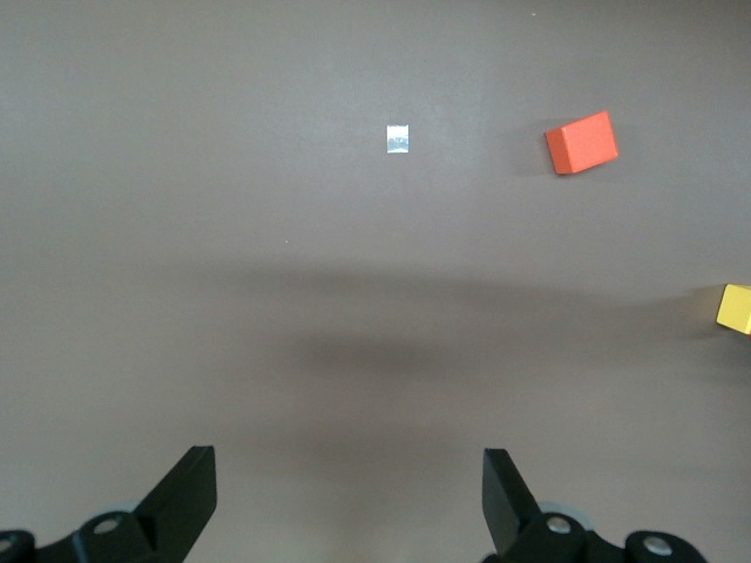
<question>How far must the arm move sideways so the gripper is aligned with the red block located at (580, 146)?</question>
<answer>21.6cm to the right</answer>
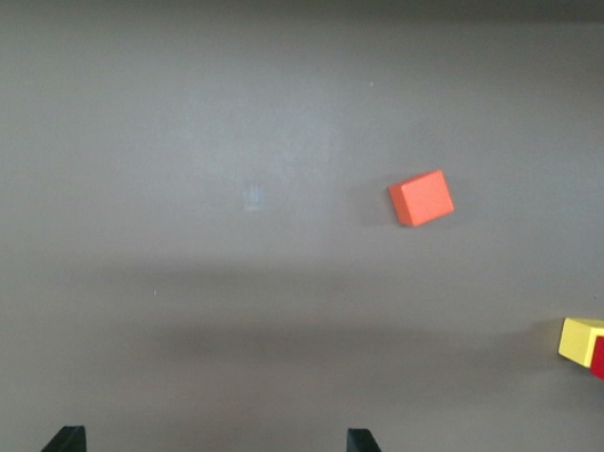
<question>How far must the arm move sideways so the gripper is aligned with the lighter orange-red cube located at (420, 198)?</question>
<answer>20.7cm to the right</answer>
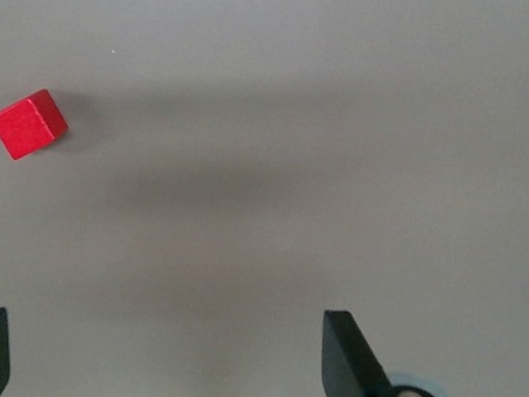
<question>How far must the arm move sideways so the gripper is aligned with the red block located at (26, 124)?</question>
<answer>15.9cm to the left</answer>
